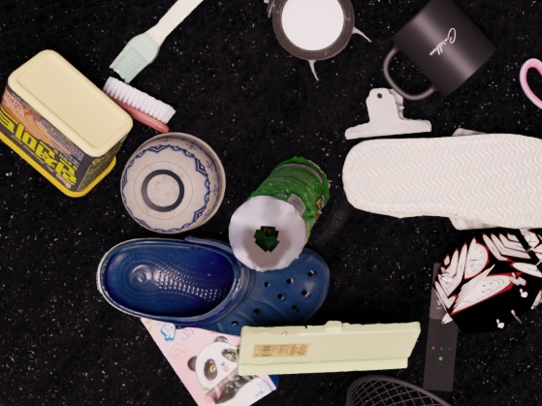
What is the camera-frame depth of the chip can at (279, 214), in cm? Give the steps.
Edges: (323, 171), (240, 261)
Actual span across the view: about 12.5 cm
Span in pixels = sqrt((323 - 240)^2 + (261 - 171)^2) = 122 px
Focal length: about 890 px
Distance = focal length * actual span / span in pixels = 890 * 12.5 / 122 = 91.2 cm
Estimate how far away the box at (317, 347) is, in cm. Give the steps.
Edges: (238, 351), (416, 344)
Actual span across the view: about 19.1 cm
Span in pixels = sqrt((416 - 238)^2 + (351 - 344)^2) = 178 px
Distance = focal length * actual span / span in pixels = 890 * 19.1 / 178 = 95.5 cm
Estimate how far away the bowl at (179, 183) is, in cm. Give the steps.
Edges: (120, 184), (225, 184)
Actual span across the view: about 11.7 cm
Span in pixels = 225 - 120 = 105 px
Distance = focal length * actual span / span in pixels = 890 * 11.7 / 105 = 99.2 cm
